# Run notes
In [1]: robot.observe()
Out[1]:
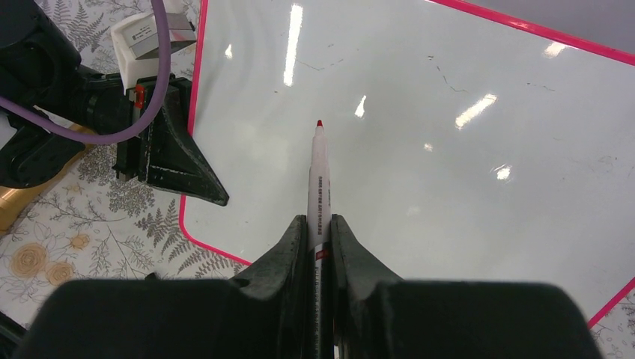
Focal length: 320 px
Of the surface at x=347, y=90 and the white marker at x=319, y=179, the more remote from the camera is the surface at x=347, y=90.
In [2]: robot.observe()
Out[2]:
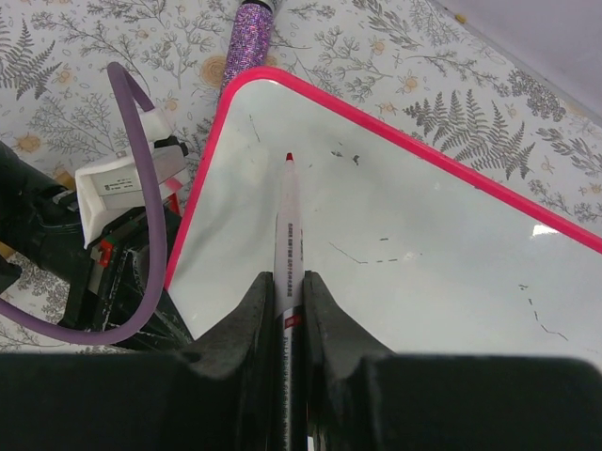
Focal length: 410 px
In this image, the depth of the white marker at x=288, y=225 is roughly 130 millimeters.
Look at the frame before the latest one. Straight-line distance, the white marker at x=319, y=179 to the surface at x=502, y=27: 186 millimeters.
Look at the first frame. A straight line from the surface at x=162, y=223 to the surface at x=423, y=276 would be 306 millimeters long.
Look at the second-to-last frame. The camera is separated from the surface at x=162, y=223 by 393 millimeters.
